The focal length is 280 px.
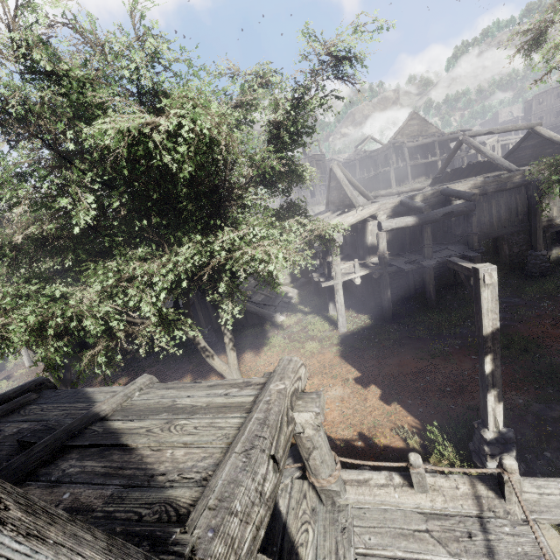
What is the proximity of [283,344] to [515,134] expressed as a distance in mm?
87788

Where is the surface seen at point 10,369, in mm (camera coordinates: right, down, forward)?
(-24099, 8033, 25078)

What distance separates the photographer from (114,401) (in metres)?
3.48

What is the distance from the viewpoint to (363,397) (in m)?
9.70

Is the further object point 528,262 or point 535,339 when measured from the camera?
point 528,262

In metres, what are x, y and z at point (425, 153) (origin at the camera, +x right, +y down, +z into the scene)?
(18.81, -16.33, 36.16)

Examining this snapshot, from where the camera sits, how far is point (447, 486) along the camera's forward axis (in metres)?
4.16

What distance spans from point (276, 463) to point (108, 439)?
69.9 inches

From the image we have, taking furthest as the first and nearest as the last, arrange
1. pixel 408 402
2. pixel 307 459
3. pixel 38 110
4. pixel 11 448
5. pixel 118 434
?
pixel 408 402, pixel 38 110, pixel 307 459, pixel 11 448, pixel 118 434

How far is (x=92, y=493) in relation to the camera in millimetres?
2084

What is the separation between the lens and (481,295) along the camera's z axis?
17.0 ft

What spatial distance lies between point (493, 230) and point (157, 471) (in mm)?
19507

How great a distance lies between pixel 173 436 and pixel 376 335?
12.3 m

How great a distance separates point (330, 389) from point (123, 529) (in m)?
9.90

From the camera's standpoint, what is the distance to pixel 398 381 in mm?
9969

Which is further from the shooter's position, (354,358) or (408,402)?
(354,358)

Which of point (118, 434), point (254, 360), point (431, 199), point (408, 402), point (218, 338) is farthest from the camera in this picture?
point (218, 338)

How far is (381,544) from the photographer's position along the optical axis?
3.80 metres

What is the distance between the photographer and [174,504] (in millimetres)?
1812

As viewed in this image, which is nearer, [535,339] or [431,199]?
[535,339]

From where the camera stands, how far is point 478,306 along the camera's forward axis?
538cm

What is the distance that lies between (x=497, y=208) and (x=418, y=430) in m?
14.2

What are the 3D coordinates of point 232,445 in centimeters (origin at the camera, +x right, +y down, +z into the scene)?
(-35, 122, 207)
